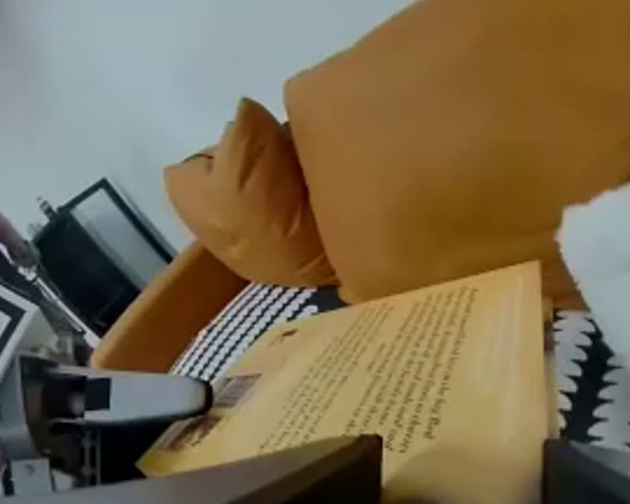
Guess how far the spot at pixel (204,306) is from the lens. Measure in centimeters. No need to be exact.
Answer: About 100 cm
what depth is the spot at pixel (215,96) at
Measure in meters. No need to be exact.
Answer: About 0.99 m
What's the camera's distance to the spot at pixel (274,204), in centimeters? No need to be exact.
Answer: About 60 cm
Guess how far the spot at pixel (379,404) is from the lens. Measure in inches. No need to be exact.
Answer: About 5 in
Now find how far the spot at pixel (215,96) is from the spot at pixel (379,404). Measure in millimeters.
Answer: About 1035 mm
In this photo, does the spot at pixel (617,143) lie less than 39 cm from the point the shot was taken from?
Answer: Yes
